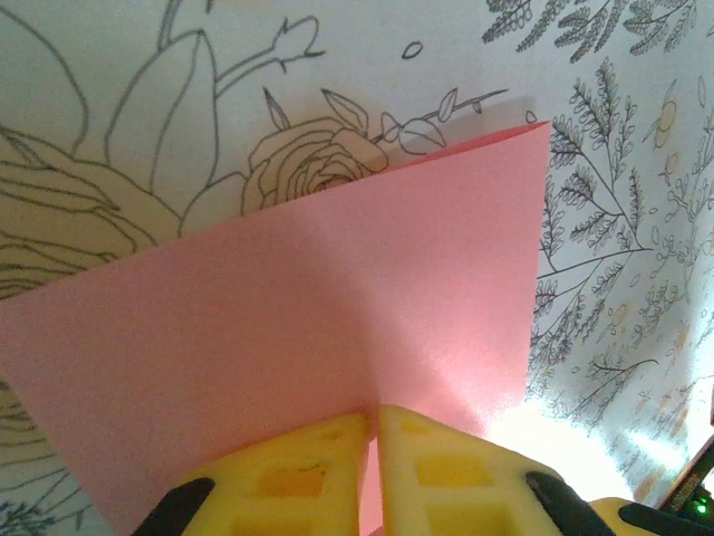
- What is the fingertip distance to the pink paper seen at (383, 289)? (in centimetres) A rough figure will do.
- It's 3 centimetres.
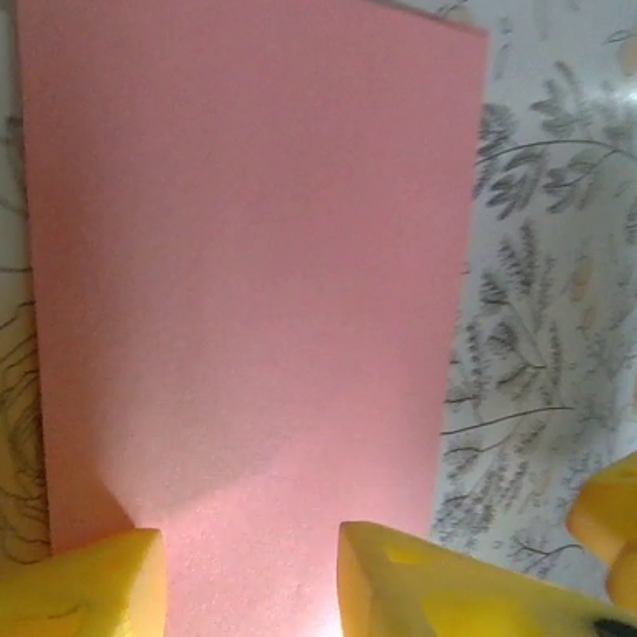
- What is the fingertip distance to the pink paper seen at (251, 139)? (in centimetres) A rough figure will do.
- It's 6 centimetres.
